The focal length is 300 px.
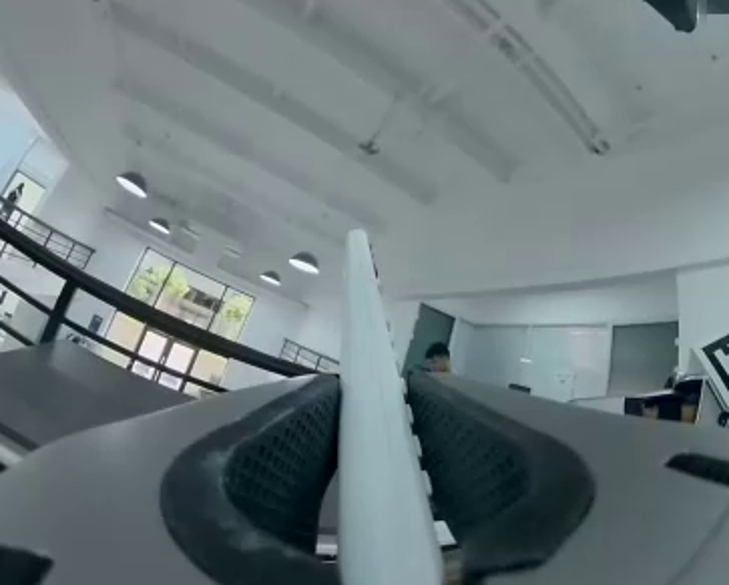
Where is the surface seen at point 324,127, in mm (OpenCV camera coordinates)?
(-611, -2362, 3961)

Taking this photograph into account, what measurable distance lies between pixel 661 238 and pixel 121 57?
756.4 centimetres

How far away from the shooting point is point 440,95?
8.990ft

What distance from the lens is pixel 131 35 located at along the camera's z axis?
2.877m

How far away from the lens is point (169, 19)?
2.609 meters

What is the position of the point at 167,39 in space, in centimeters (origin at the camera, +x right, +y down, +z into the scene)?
(-288.8, -338.6, 293.4)

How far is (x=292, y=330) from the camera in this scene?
8.945 metres

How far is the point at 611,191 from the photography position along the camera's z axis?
2.334 metres

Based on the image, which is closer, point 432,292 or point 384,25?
point 384,25

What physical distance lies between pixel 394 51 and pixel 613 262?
2932mm

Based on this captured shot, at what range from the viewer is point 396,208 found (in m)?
5.581

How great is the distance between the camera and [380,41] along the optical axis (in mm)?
2359

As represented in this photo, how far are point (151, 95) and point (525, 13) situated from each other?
6010mm

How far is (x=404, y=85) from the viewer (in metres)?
2.796

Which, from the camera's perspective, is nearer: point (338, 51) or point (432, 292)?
point (338, 51)

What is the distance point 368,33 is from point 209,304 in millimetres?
7540

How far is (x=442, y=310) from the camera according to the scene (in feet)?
19.485

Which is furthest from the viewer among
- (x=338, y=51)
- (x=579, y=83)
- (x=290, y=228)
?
(x=290, y=228)

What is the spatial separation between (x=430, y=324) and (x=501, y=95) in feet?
13.677

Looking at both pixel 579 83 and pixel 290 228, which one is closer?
pixel 579 83

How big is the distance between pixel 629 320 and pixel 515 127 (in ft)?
10.651

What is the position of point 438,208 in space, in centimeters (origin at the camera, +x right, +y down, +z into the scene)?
(126.2, -140.2, 490.6)

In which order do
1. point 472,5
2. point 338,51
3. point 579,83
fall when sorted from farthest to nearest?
point 338,51 → point 579,83 → point 472,5
